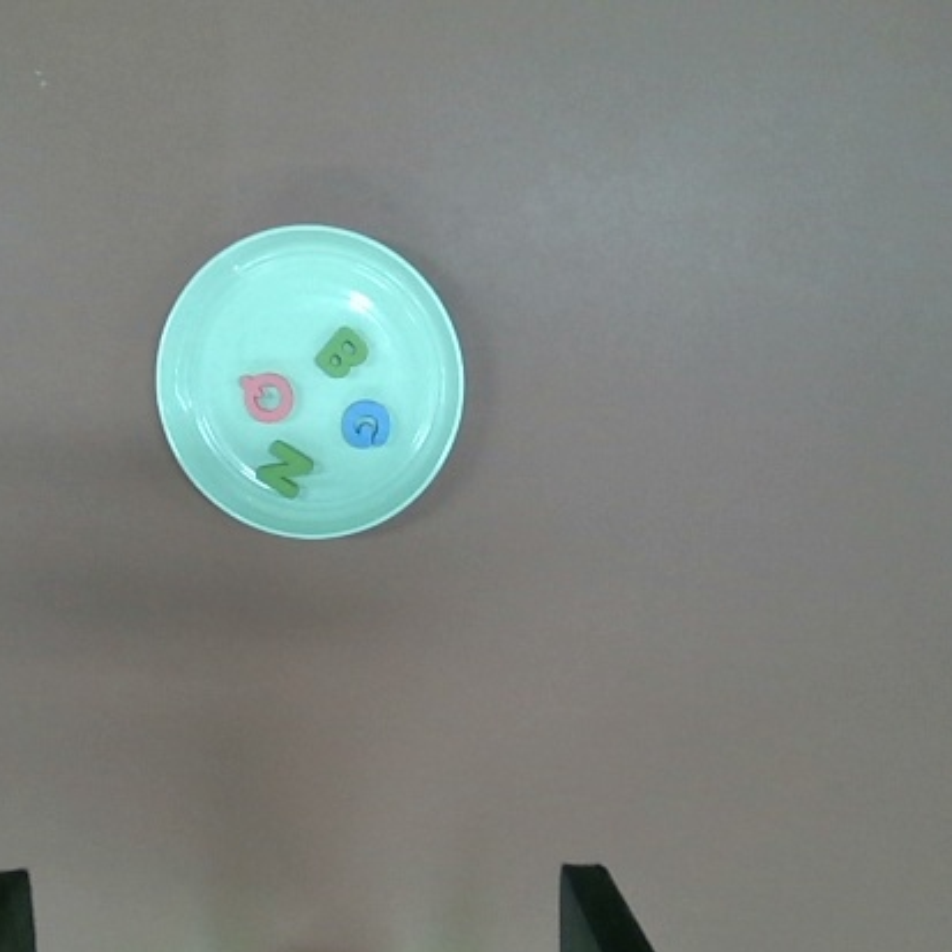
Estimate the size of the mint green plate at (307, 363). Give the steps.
Real size ≈ 19.8 cm
Edges: (310, 227), (310, 538)
Size in the image = 538 - 227 = 311 px
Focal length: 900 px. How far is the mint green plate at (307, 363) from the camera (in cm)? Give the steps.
Depth = focal length · real size / size in the image = 900 · 19.8 / 311 = 57.3 cm
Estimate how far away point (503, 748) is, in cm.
64.9
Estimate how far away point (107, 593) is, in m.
0.646
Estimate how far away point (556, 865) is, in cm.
67.0
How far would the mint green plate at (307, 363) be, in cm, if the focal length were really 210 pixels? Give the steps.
Depth = focal length · real size / size in the image = 210 · 19.8 / 311 = 13.4 cm
